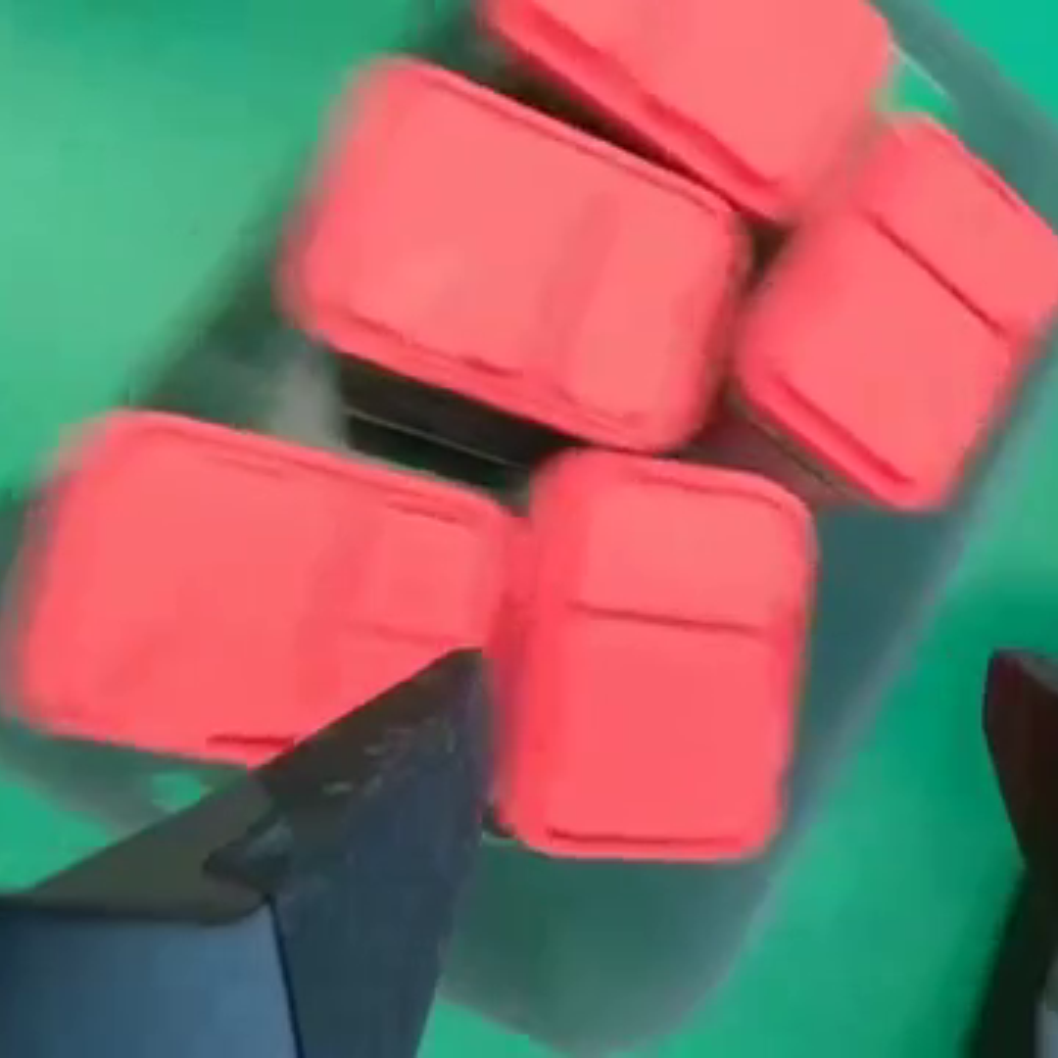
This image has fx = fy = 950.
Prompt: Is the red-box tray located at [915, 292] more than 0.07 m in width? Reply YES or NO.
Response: NO

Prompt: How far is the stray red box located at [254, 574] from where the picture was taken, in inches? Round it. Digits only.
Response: 5

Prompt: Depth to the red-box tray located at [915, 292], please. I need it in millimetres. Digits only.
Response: 178

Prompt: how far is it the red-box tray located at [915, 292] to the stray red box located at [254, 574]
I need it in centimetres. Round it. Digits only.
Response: 12

